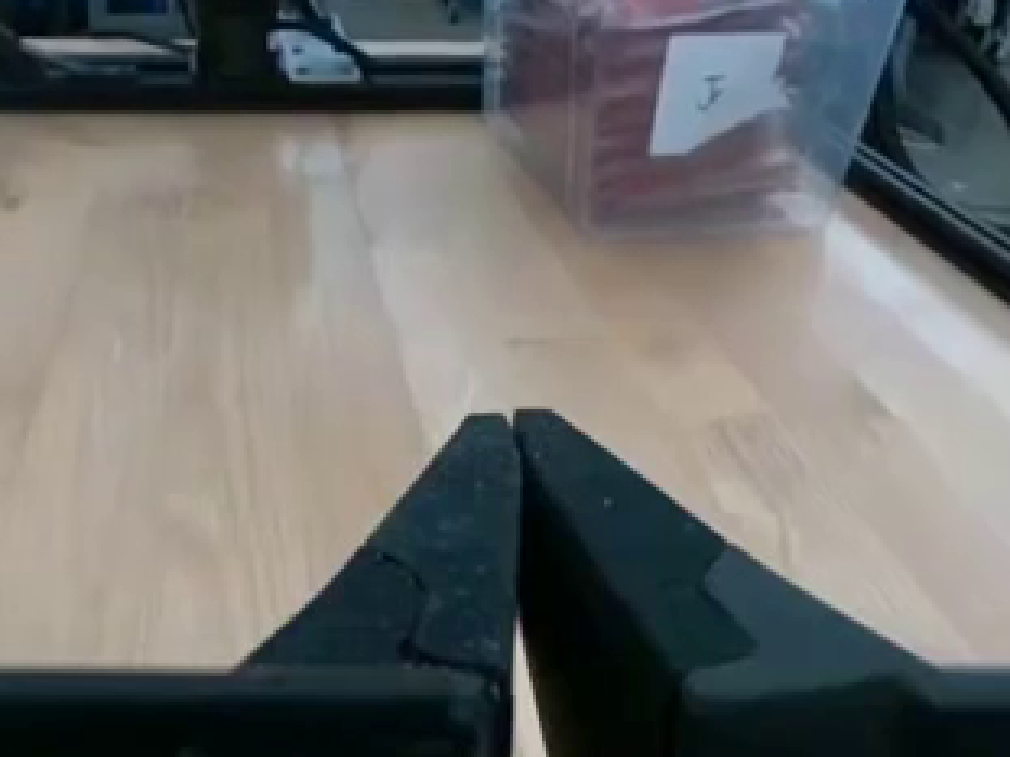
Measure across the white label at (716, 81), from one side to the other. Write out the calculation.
True span ≈ 5.1 cm
Edge pixels: (715, 35), (719, 136)
Span in pixels = √((719 - 715)² + (136 - 35)²) = 101 px
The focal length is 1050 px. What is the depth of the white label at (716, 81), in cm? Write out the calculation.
Distance = focal length × true span / span in pixels = 1050 × 5.1 / 101 = 53.0 cm
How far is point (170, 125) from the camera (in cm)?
67.5
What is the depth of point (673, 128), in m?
0.51
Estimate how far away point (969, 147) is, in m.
3.32
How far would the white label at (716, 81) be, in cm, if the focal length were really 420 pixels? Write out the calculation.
Distance = focal length × true span / span in pixels = 420 × 5.1 / 101 = 21.2 cm
